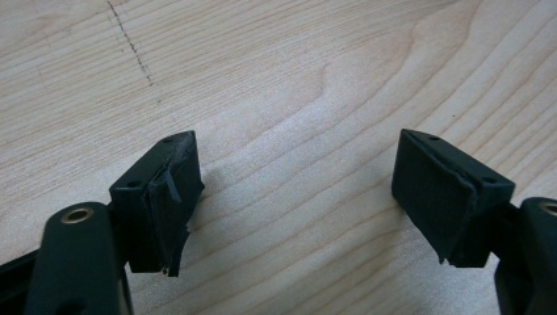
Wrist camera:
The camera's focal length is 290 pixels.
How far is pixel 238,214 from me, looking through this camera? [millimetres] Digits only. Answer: 102
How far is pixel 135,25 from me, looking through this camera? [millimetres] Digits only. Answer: 142
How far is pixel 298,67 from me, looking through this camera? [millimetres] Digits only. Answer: 130
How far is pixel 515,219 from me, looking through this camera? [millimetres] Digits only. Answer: 63
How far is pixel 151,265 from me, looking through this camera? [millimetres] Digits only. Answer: 69
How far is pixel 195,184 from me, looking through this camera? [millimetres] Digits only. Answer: 92
